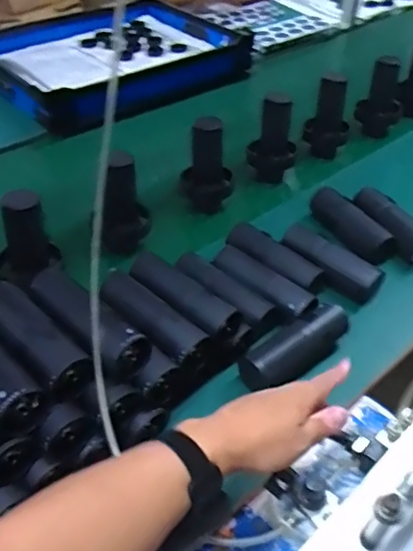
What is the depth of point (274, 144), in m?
1.032
